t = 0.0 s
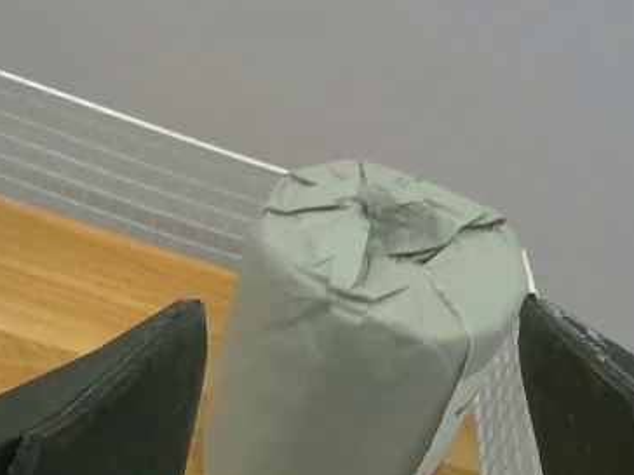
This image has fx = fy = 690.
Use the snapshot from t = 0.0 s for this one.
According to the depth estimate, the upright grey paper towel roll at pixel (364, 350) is two hundred one millimetres from the camera.
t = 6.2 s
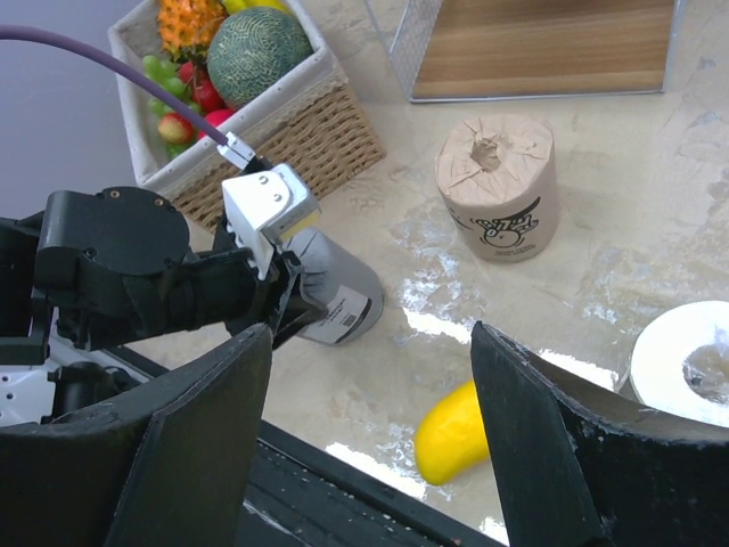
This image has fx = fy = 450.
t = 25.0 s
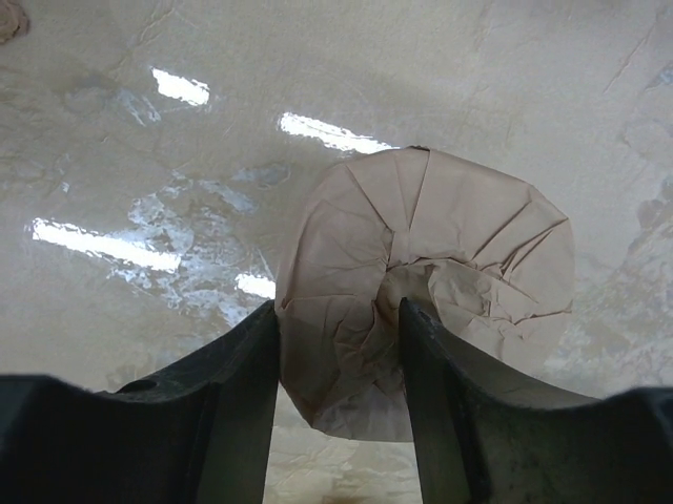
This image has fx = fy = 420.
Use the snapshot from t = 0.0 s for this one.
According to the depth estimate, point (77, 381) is ninety-eight millimetres from the camera.
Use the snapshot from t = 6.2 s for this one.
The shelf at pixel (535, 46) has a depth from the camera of five hundred forty-six millimetres.
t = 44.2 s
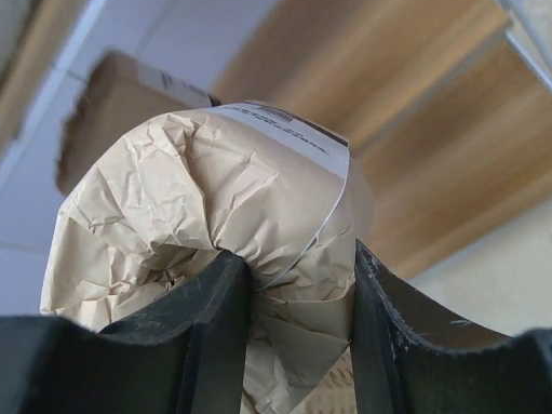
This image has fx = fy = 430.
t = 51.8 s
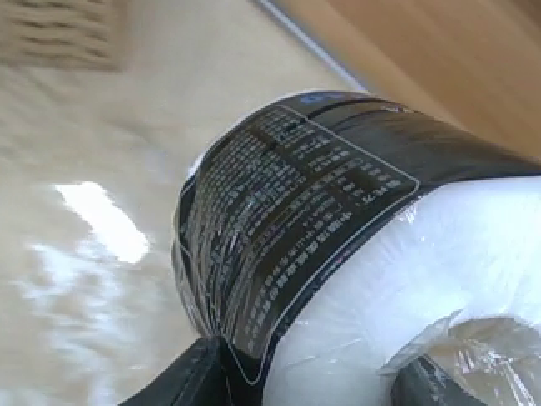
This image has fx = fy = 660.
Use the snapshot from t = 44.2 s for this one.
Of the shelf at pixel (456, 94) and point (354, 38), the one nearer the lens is point (354, 38).
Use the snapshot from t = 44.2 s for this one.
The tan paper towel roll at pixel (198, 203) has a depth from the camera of one hundred twenty-five millimetres.
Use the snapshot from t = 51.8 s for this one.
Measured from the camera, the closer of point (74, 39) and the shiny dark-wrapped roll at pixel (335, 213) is the shiny dark-wrapped roll at pixel (335, 213).
